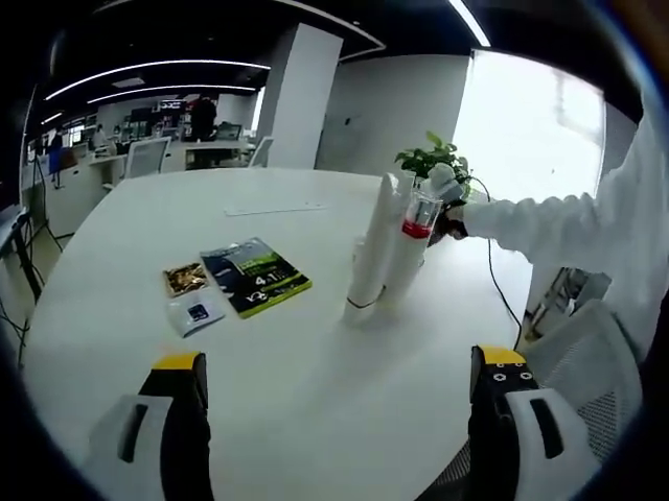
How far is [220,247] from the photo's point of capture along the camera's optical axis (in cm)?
34.5

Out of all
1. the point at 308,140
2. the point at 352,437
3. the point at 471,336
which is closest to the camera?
the point at 352,437

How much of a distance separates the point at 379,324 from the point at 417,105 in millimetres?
2933

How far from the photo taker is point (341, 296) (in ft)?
1.014

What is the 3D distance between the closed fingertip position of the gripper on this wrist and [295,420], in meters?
0.104

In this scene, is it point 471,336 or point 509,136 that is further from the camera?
point 509,136

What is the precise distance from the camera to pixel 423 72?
2026 millimetres

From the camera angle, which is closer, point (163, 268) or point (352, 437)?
point (352, 437)

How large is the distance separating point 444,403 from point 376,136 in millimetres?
3192

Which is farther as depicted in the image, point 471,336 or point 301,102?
point 301,102

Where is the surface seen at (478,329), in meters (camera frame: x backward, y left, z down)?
(-0.292, -0.227, 0.128)

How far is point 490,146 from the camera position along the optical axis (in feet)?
5.794

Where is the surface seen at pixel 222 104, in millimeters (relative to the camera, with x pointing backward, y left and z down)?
(-4191, 2997, -3750)

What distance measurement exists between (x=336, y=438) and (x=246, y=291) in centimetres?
20.8

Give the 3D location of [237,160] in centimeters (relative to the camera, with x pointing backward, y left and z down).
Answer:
(-283.4, 148.8, -133.4)

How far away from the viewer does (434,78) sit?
77.37 inches

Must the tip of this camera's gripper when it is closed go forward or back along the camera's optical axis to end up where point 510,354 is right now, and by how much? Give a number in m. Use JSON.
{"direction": "back", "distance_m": 0.046}

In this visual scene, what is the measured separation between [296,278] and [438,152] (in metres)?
0.913

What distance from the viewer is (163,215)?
0.395 meters

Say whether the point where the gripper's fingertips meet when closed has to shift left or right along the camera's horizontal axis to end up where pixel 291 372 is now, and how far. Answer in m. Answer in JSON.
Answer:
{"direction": "left", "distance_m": 0.044}

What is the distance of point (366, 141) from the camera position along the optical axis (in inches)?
115.86

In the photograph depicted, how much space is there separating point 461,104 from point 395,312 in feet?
8.924

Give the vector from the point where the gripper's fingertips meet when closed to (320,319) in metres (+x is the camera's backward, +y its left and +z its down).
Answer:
(-0.137, 0.020, 0.035)

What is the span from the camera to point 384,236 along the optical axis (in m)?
0.208

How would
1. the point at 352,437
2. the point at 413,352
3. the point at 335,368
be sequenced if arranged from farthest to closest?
1. the point at 413,352
2. the point at 335,368
3. the point at 352,437

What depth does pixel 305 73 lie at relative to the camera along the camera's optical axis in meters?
2.138

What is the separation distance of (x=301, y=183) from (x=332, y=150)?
2.959m
